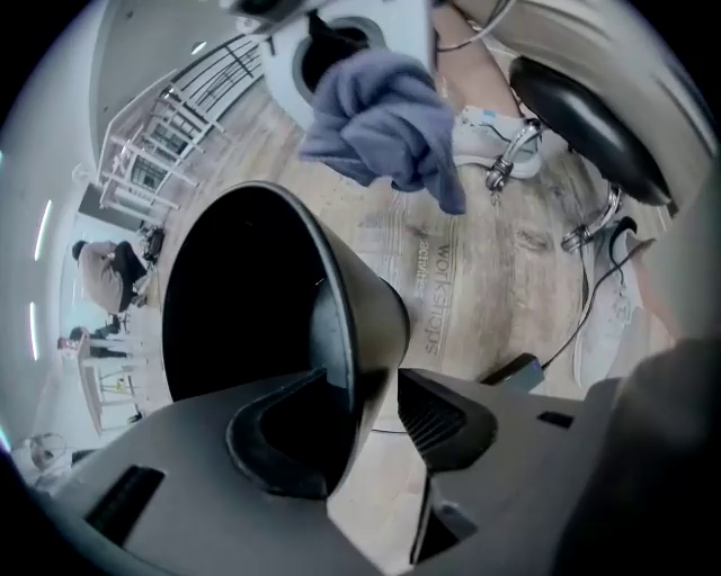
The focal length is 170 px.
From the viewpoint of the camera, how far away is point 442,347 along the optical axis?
10.24 inches

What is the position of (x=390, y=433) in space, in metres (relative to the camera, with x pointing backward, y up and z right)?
(-0.249, -0.266, 0.051)

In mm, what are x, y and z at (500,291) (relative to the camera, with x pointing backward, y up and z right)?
(-241, -9, 234)

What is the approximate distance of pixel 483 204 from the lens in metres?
0.270

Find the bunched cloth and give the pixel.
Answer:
(383,124)

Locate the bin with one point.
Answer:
(259, 304)

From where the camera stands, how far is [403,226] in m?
0.315

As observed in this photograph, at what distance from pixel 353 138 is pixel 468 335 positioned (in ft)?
0.978

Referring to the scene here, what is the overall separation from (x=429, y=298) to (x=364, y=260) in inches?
5.57

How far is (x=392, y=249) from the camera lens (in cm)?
31.5

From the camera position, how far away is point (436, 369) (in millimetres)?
256

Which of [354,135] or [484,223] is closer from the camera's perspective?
[354,135]

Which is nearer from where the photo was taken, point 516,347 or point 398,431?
point 516,347

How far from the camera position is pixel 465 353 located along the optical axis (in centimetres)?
24.5

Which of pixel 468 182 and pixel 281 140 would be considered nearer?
pixel 468 182

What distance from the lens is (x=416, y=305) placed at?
0.285 meters

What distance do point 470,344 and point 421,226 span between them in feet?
0.749

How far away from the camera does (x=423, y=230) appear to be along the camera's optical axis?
30.2cm

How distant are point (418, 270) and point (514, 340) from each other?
20.7 cm
